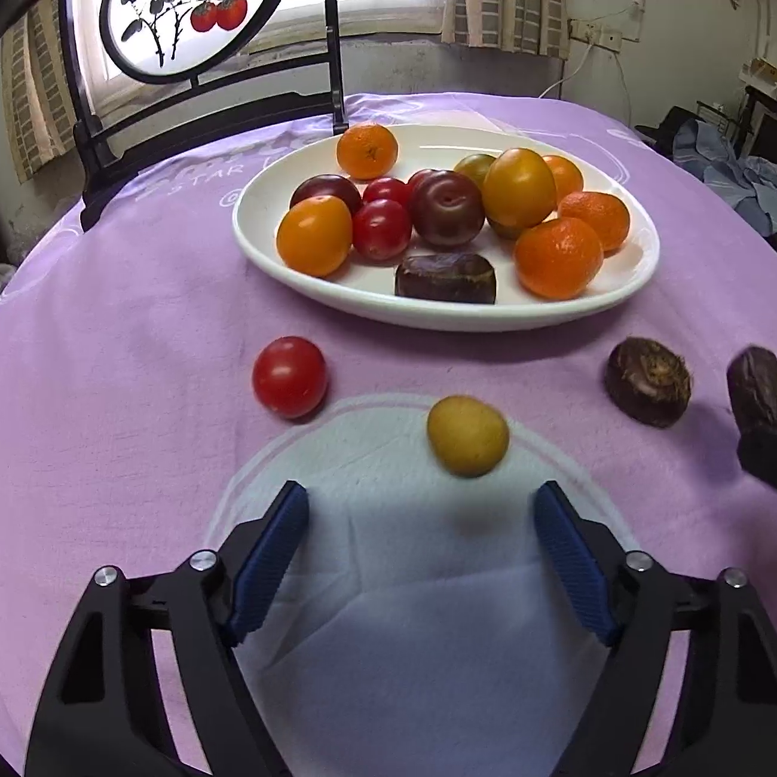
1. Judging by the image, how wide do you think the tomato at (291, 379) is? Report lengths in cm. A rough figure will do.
approximately 3 cm
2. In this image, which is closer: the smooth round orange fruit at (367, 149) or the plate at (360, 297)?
the plate
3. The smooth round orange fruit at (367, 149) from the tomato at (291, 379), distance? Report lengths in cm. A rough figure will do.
approximately 19 cm
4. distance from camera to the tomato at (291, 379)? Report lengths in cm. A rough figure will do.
approximately 12 cm
